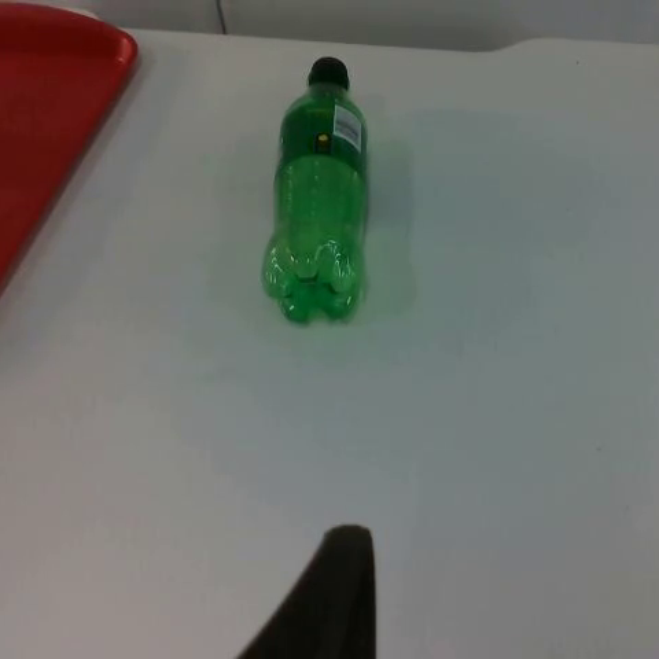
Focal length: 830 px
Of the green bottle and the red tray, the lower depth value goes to the green bottle.
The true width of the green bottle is 59 mm.
